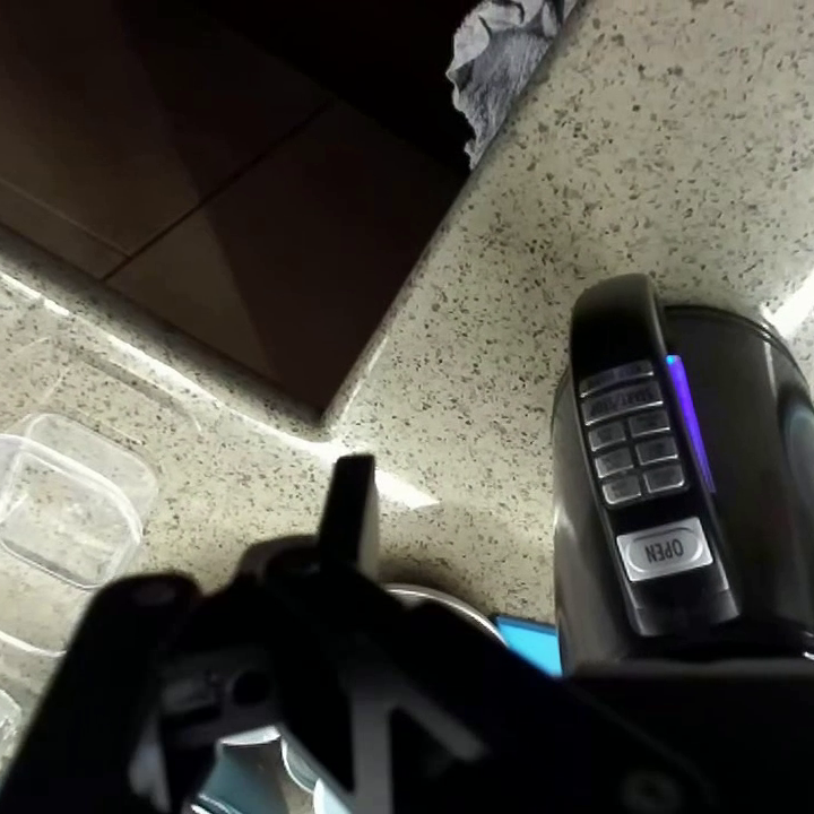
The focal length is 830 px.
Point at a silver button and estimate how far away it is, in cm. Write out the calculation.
Position in the image: (630, 371)
Edge pixels: (579, 387), (651, 366)
Size in the image = √((651 - 579)² + (387 - 366)²) = 75 px
True size ≈ 2.7 cm
Depth = focal length × true size / size in the image = 830 × 2.7 / 75 = 29.9 cm
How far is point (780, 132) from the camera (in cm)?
42.7
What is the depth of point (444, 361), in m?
0.52
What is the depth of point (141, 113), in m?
0.84
